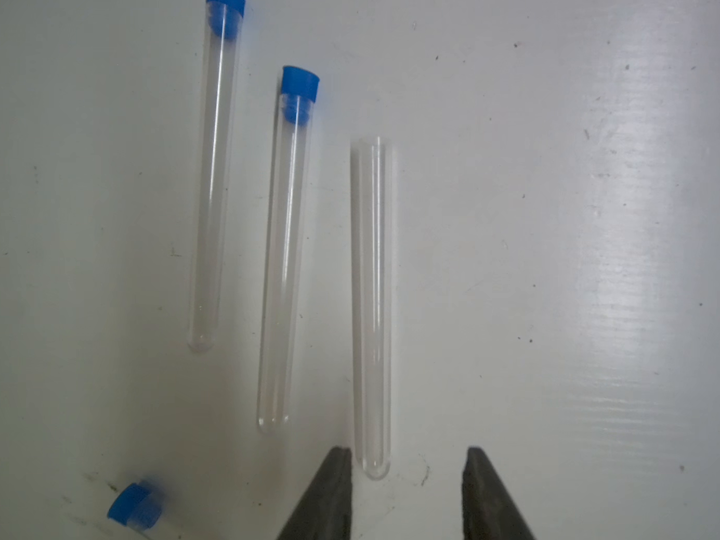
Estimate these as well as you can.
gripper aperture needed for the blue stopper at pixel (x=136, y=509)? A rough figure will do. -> 1 inch
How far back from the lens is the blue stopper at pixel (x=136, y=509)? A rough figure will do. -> 7 inches
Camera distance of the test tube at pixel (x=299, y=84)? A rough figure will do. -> 6 inches
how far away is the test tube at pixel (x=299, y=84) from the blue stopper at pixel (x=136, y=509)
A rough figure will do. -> 8 inches
